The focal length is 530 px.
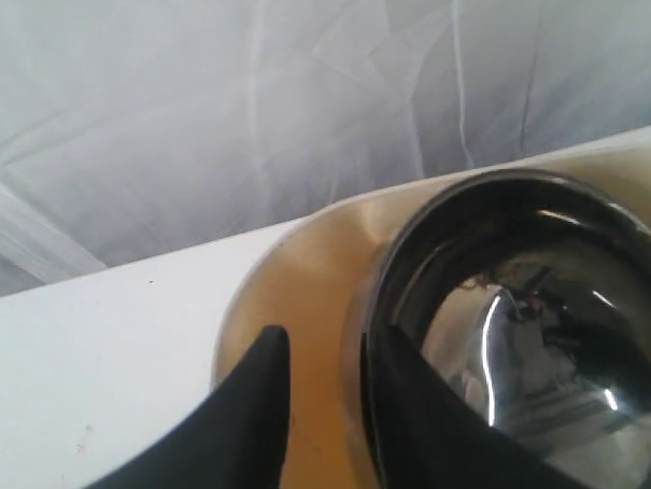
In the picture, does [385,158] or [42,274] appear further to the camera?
[42,274]

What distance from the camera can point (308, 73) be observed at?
323mm

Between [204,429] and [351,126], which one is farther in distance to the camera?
[351,126]

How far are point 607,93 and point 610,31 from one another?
0.189 feet

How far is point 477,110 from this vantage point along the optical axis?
0.375 meters

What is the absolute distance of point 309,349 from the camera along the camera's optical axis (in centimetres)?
20.1

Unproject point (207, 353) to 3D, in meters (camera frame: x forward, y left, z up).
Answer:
(0.321, 0.071, -0.065)

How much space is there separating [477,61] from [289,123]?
5.03 inches

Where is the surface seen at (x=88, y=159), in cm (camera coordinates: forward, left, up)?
(35.5, 15.9, 5.7)

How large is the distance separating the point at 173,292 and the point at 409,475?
290 mm

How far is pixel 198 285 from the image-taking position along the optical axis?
1.147ft

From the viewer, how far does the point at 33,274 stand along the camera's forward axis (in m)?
0.456

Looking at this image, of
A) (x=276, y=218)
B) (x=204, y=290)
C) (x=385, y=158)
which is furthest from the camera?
(x=276, y=218)

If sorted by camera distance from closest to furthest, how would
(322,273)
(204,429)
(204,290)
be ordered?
(204,429) < (322,273) < (204,290)

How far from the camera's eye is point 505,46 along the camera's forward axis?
0.332 metres

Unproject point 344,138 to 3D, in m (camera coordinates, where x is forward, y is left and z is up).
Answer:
(0.377, -0.014, 0.076)

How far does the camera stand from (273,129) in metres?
0.358

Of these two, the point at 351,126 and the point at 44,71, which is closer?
the point at 44,71

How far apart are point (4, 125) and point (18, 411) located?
0.173 meters

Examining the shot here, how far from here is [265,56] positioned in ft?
1.007

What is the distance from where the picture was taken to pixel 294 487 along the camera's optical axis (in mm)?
197

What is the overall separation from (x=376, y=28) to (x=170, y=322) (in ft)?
0.718

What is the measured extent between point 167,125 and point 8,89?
8.8cm
